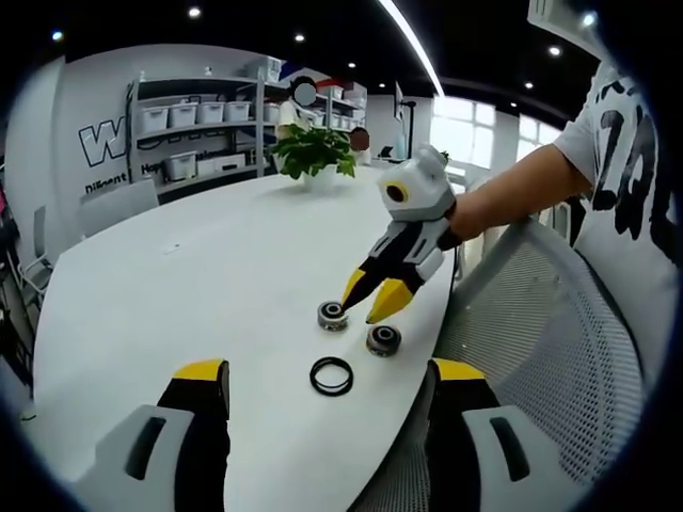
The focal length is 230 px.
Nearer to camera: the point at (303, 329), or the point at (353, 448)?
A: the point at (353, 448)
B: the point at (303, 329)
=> A: the point at (353, 448)
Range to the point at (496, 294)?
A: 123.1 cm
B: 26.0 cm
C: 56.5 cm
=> B: 26.0 cm
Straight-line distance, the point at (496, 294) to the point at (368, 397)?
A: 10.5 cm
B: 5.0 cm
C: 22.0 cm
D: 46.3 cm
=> C: 22.0 cm
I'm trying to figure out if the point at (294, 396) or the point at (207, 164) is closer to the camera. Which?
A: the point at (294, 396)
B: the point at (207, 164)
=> A: the point at (294, 396)
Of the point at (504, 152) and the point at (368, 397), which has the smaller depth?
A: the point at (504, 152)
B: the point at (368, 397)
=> B: the point at (368, 397)
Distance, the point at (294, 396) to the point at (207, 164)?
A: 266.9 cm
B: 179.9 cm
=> A: 266.9 cm
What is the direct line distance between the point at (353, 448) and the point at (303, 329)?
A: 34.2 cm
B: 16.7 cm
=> B: 16.7 cm
